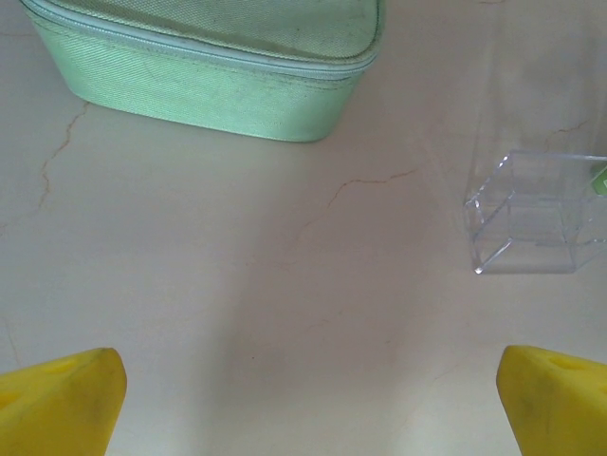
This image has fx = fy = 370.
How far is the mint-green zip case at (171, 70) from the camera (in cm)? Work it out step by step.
Physical span: about 20.6 cm
Endpoints: (60, 70), (363, 70)
Span in pixels = 363 - 60 = 303 px
Distance = focal length * physical span / span in pixels = 370 * 20.6 / 303 = 25.2 cm
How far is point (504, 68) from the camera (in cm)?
39.1
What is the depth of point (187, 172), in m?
0.284
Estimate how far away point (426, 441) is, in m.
0.264
